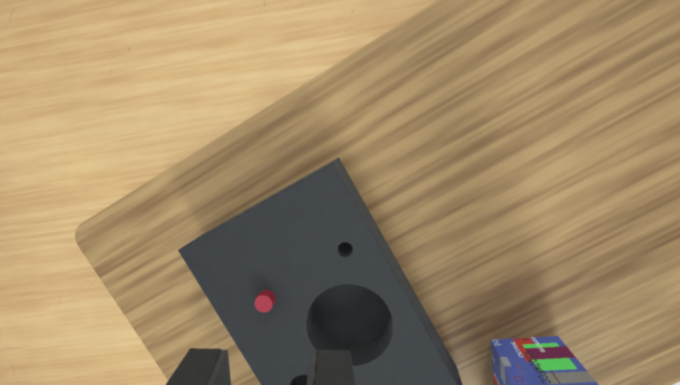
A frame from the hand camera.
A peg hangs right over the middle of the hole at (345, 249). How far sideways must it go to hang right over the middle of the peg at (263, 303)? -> 0.042 metres
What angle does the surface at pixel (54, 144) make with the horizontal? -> 0°
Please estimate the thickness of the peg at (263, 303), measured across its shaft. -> 0.008 metres
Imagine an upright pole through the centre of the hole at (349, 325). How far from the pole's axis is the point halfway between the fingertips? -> 0.036 metres
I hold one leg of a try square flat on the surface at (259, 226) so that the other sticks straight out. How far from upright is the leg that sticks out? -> 0°
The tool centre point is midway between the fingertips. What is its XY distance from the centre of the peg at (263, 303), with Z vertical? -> 0.035 metres
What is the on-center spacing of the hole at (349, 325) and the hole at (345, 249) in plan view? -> 0.035 metres
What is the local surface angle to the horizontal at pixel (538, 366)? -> 90°
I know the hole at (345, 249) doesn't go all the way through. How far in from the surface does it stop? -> 0.010 metres
